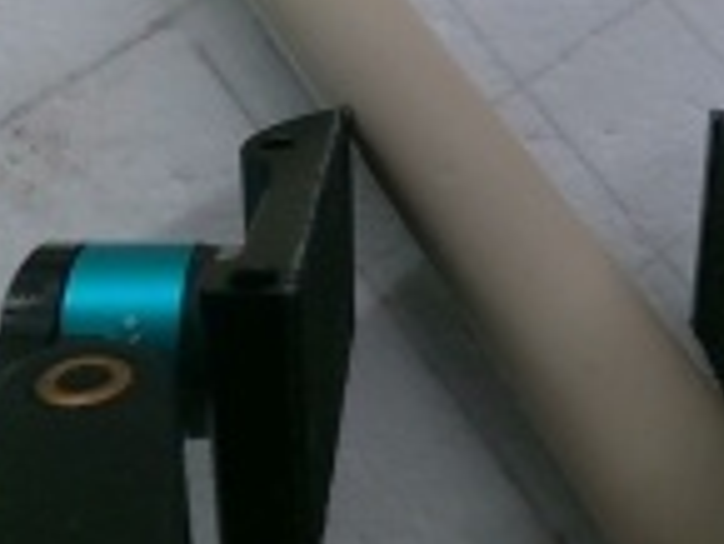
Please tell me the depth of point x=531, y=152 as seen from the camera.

0.116 m

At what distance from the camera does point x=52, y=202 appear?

0.119 m

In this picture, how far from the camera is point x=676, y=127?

0.116 m

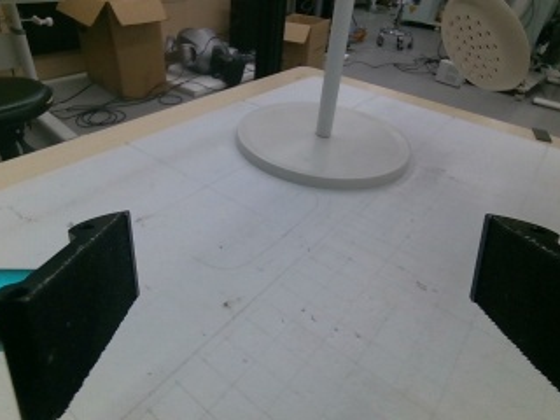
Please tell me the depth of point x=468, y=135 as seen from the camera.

0.551 m

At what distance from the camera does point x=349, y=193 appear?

0.391 m

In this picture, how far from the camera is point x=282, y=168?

0.395 m

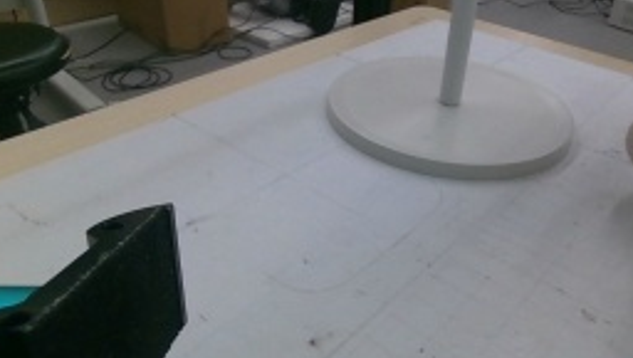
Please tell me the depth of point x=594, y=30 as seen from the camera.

2.919 m

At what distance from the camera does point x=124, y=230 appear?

0.083 m

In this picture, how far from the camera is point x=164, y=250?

0.090 m

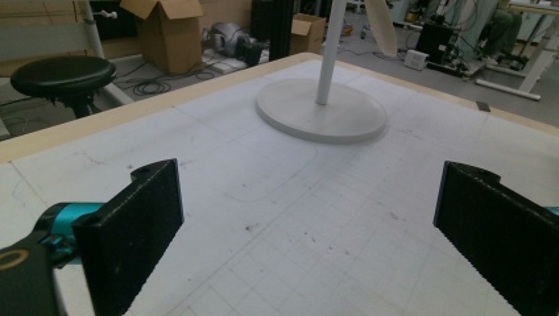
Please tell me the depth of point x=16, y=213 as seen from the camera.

0.247 m

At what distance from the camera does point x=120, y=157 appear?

0.325 m

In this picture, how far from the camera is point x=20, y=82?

0.913 m

